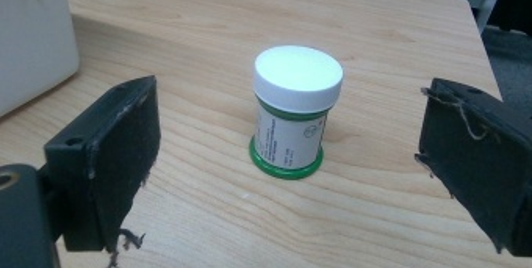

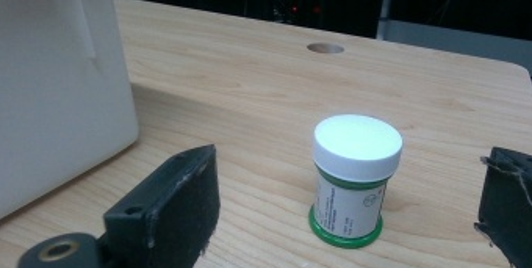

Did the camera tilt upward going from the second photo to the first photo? No.
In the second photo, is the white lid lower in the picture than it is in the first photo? Yes.
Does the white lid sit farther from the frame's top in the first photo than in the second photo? No.
